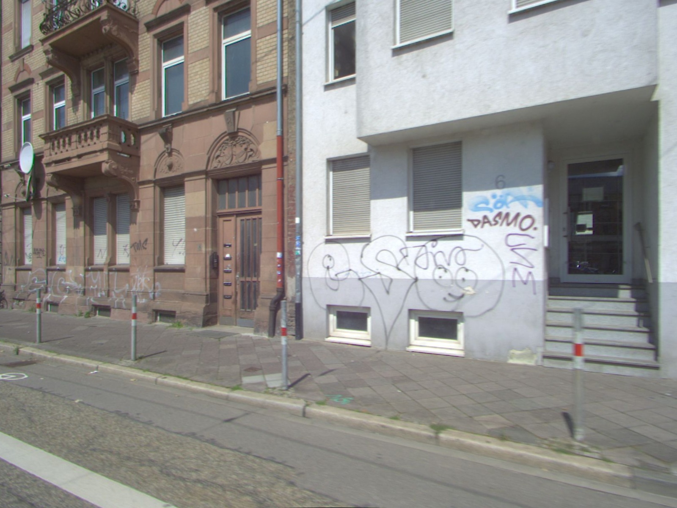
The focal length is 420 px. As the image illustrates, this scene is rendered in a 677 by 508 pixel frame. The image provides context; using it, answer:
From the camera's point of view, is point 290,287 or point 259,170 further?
point 259,170

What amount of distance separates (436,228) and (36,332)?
29.3 feet

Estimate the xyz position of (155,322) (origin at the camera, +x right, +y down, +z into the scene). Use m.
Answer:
(-4.52, 1.63, 10.14)

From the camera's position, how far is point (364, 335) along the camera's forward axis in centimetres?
755

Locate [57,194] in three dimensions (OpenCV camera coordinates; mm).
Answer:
(-8793, -1803, 12888)

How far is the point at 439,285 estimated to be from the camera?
22.1ft

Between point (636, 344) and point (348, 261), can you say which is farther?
point (348, 261)

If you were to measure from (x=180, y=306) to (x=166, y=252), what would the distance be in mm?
1655

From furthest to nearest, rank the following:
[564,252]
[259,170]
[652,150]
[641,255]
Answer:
1. [259,170]
2. [564,252]
3. [641,255]
4. [652,150]

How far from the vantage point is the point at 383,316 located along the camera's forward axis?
7.20 metres

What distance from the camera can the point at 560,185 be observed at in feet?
24.8

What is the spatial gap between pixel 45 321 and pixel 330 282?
8.15m

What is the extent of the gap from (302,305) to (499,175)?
164 inches

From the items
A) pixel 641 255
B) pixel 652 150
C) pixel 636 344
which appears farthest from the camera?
pixel 641 255

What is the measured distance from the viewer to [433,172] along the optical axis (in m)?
6.97

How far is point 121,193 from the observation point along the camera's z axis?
37.9ft

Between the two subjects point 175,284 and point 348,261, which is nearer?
point 348,261

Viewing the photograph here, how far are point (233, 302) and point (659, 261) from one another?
25.5ft

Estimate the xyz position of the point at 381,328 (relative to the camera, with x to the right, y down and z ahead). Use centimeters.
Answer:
(75, 125, 720)

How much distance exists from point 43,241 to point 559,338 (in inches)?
577

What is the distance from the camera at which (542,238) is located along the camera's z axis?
19.7 ft

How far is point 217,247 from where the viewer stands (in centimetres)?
967

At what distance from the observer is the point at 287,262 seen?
8287 millimetres
